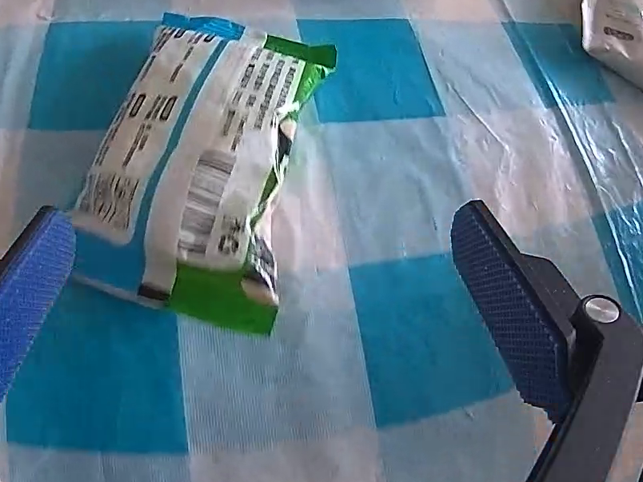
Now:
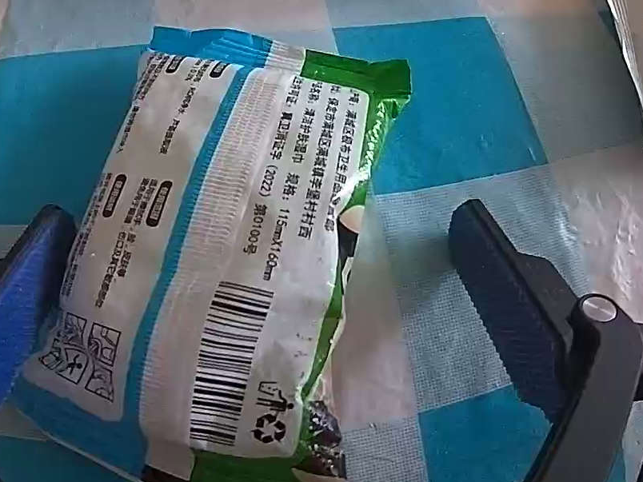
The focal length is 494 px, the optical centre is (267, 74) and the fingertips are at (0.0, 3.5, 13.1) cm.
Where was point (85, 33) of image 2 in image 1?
[121, 10]
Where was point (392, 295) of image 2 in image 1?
[329, 186]
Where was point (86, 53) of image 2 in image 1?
[121, 23]
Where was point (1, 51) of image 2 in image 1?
[56, 17]
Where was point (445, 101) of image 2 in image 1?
[370, 70]
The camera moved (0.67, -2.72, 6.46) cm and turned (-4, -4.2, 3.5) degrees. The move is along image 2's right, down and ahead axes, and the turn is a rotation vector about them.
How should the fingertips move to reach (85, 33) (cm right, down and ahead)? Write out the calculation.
Match in image 1: (121, 10)
Lens distortion: small
Without the rotation = (121, 10) rotated by (4, 4.2, -3.5) degrees = (154, -16)
Shift in x = 154 − 85 = 69 px
Pixels from centre = 154 − 267 = -113 px
Depth = (focal length × move right − pixels from centre × move ahead) ÷ shift = (494 × 0.67 − (-113) × 6.46) ÷ 69 = (330.98 − (-729.98)) ÷ 69 = 1060.96 ÷ 69 = 15.4 cm
Right of the camera ≈ -6.0 cm
Down from the camera ≈ -1.3 cm
From the fingertips = (right, down, depth) − fingertips = (-6.0, -1.3, 15.4) − (0.0, 3.5, 13.1) = (-6.0, -4.8, 2.3) cm
Between the fingers? no
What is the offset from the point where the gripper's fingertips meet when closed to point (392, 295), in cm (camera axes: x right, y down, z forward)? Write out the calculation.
Match in image 1: (329, 186)
Lens distortion: too large to triangulate
Depth ≈ 10.7 cm
Right of the camera ≈ 3.0 cm
Down from the camera ≈ 5.3 cm
From the fingertips = (right, down, depth) − fingertips = (3.0, 5.3, 10.7) − (0.0, 3.5, 13.1) = (3.0, 1.8, -2.4) cm
Between the fingers? maybe
